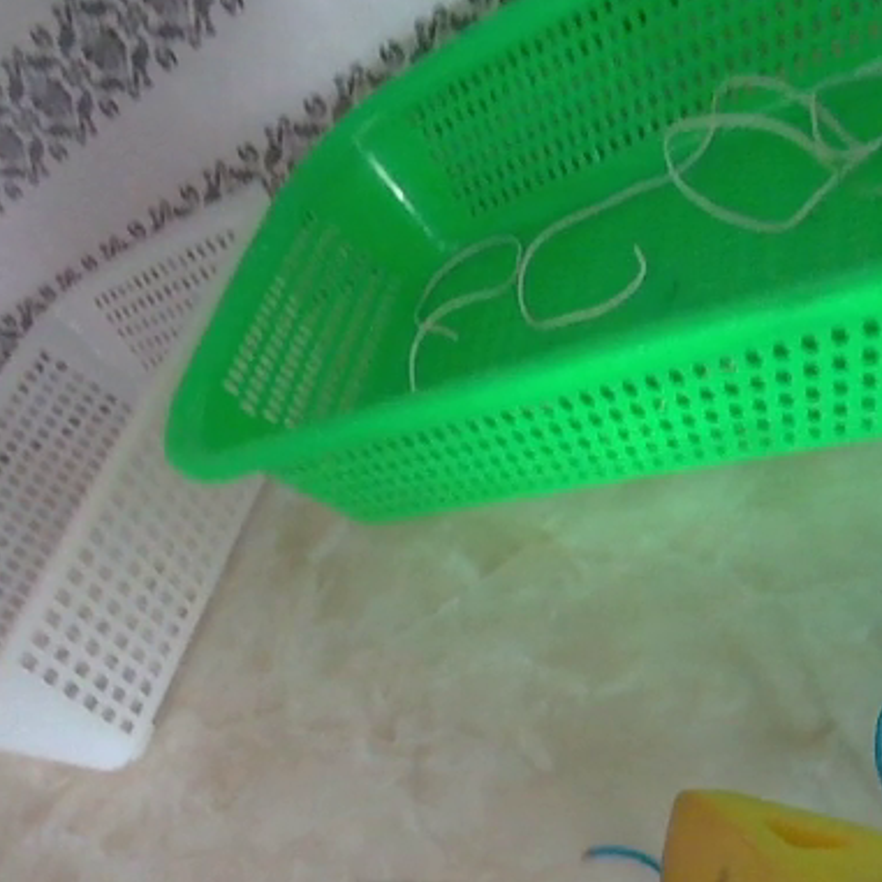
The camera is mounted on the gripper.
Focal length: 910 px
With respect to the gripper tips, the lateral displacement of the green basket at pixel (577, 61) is 127mm to the right.
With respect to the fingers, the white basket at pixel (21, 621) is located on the left.
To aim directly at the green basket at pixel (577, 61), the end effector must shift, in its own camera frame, up.
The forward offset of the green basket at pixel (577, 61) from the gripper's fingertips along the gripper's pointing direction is 408mm.
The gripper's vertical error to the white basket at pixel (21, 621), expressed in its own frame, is 141mm down.
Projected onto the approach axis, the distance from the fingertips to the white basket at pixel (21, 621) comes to 251mm.
